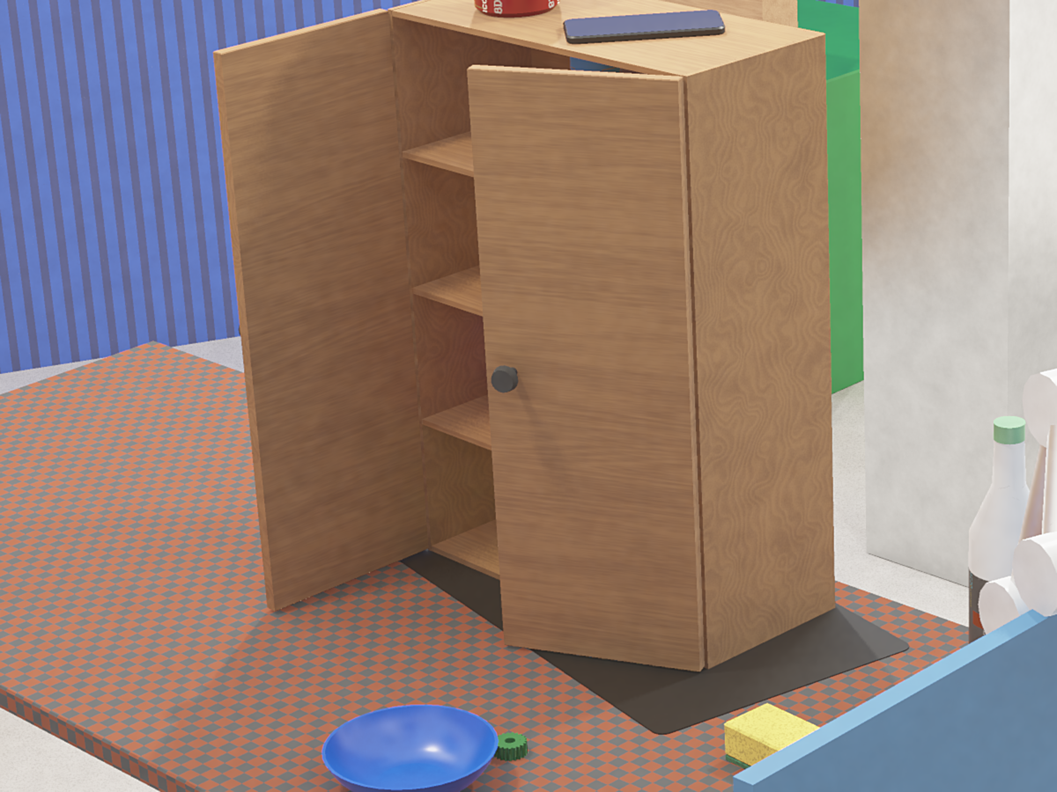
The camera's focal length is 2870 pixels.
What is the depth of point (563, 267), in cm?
281.1
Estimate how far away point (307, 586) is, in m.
3.13
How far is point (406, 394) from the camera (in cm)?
315.8
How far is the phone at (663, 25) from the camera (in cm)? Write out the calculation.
Actual span ≈ 15.7 cm
Endpoints: (565, 32), (722, 22)
Span in the image = √((722 − 565)² + (32 − 22)²) = 157 px
Distance from the camera = focal length × actual span ÷ span in the image = 2870 × 15.7 ÷ 157 = 287.0 cm
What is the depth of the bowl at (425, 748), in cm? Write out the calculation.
Actual span ≈ 16.6 cm
Endpoints: (322, 748), (496, 748)
Span in the image = 496 − 322 = 174 px
Distance from the camera = focal length × actual span ÷ span in the image = 2870 × 16.6 ÷ 174 = 273.8 cm
